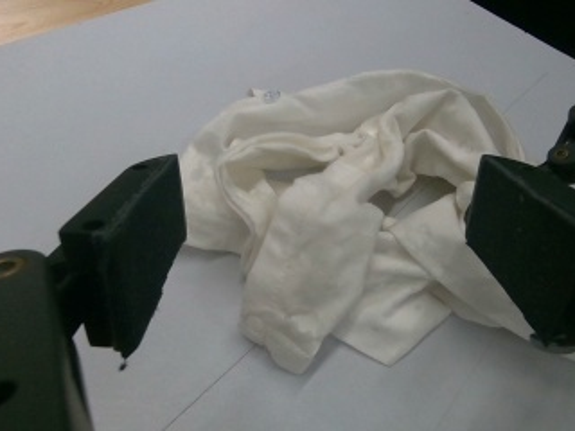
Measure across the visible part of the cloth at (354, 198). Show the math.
True size ≈ 17.1 cm
Endpoints: (343, 79), (370, 356)
Apparent size = sqrt((370 - 343)^2 + (356 - 79)^2) = 278 px
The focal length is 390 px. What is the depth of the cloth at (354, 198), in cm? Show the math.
Distance = focal length * true size / apparent size = 390 * 17.1 / 278 = 24.0 cm
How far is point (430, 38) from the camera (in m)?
0.400
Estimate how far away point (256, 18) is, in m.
0.367
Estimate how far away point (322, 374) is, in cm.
19.5
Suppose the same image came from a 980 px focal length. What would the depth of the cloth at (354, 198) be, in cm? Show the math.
Distance = focal length * true size / apparent size = 980 * 17.1 / 278 = 60.3 cm
